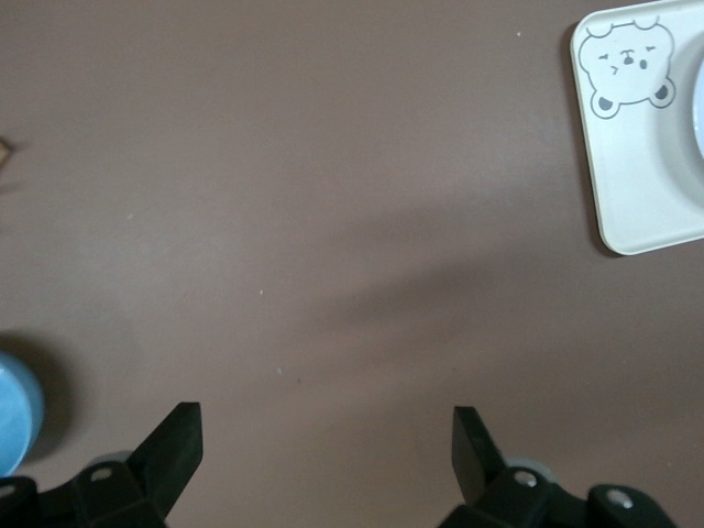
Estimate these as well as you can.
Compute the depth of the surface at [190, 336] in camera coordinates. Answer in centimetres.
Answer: ~43.6 centimetres
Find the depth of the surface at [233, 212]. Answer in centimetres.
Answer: ~43.4 centimetres
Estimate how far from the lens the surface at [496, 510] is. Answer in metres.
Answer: ~0.092 metres
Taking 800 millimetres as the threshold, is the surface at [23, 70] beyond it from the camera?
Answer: no
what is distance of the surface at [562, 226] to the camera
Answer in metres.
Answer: ~0.477 metres
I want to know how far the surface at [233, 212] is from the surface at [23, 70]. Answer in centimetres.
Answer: ~23.4 centimetres
